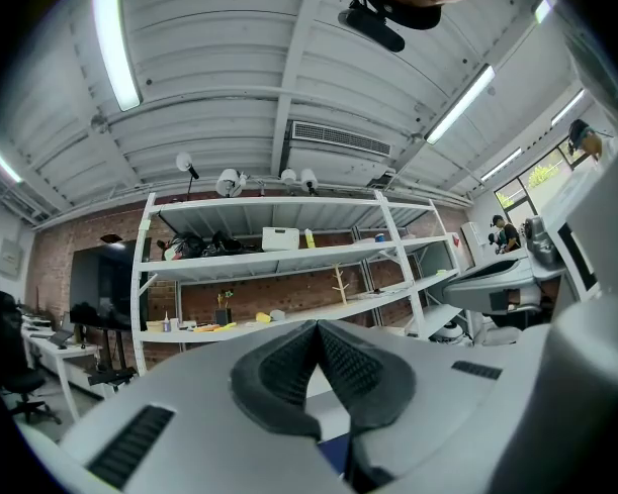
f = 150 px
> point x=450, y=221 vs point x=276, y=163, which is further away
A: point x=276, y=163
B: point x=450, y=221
B
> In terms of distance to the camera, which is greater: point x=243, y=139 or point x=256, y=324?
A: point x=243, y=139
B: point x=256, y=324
A
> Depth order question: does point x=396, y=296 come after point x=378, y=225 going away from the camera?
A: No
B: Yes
A
